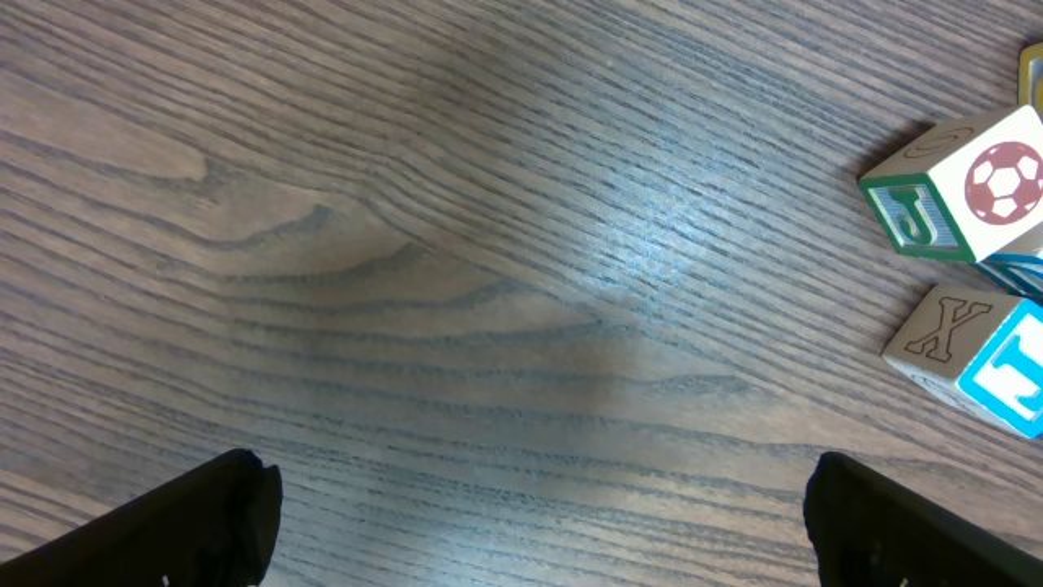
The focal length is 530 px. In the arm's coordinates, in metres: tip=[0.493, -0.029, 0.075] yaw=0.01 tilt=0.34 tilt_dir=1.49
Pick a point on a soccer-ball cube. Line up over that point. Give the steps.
Soccer-ball cube: at (954, 193)
Spot straight below the gripper: (512, 369)
Offset right in the image ≈ 0.116 m
Offset up in the image ≈ 0.057 m
Image right, in the arm's axes = (cos(yaw), sin(yaw)) = (cos(0.01), sin(0.01)) = (1.000, 0.010)
Image up, in the arm's axes = (-sin(yaw), cos(yaw)) = (-0.010, 1.000)
Move = offset right × image right + offset up × image up = 0.116 × (1.000, 0.010) + 0.057 × (-0.010, 1.000) = (0.115, 0.058) m
New position = tip + move = (0.493, -0.029) + (0.115, 0.058) = (0.608, 0.029) m
Distance to move = √(0.115² + 0.058²) = 0.129 m
Lined up before moving (within 0.02 m)? 0.129 ≥ 0.02, so no
